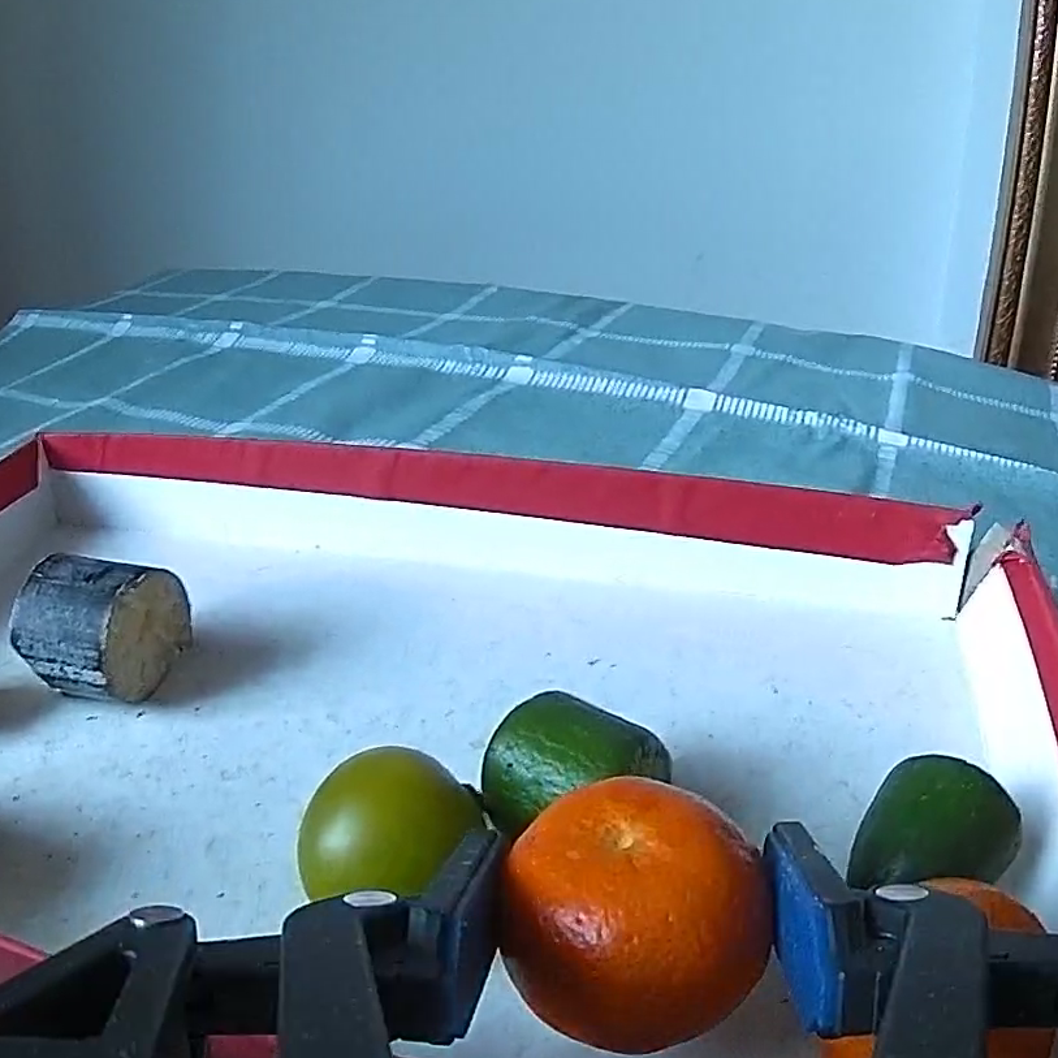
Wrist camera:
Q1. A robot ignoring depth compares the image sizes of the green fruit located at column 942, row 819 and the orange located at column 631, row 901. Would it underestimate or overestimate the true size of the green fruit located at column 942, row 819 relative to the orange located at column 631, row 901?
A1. Underestimate

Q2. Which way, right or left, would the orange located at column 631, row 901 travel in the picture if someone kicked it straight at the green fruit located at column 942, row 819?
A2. Right

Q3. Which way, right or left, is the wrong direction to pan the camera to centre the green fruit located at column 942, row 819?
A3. Left

